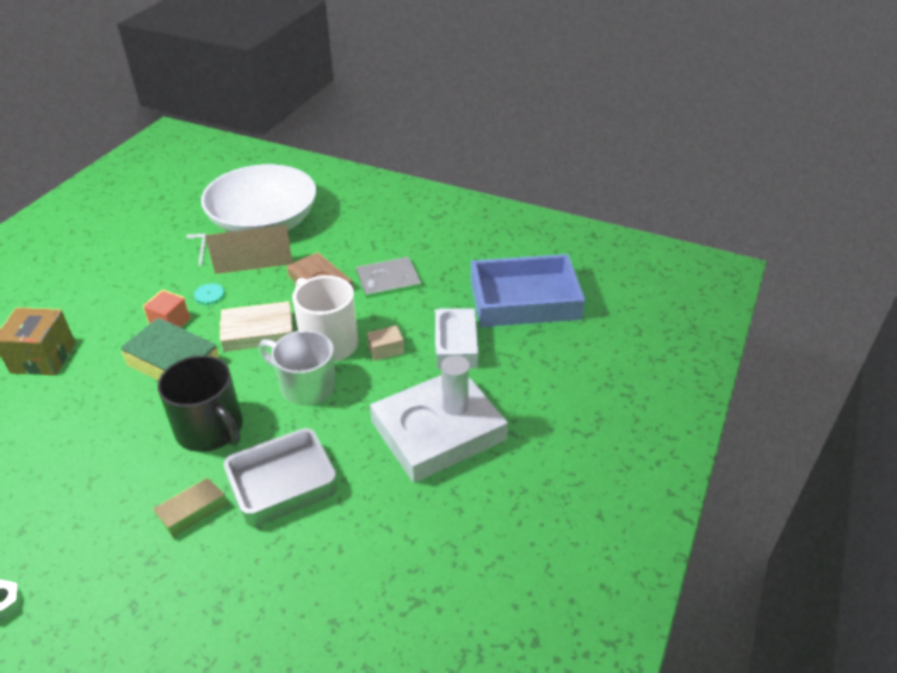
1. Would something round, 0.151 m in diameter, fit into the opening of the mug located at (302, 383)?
No
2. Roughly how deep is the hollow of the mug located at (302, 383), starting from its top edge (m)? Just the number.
0.055
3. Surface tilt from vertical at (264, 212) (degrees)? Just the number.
89
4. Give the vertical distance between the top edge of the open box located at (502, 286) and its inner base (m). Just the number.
0.030
